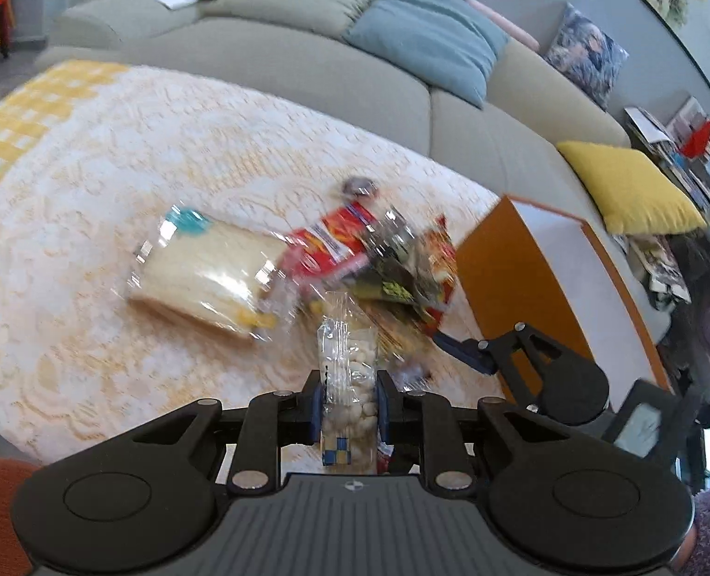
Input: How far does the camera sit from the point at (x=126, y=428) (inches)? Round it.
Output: 8in.
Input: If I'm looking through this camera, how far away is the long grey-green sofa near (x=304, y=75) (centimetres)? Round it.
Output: 60cm.
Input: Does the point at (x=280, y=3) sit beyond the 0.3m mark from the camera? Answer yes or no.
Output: Yes.
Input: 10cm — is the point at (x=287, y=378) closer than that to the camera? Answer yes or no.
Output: No.
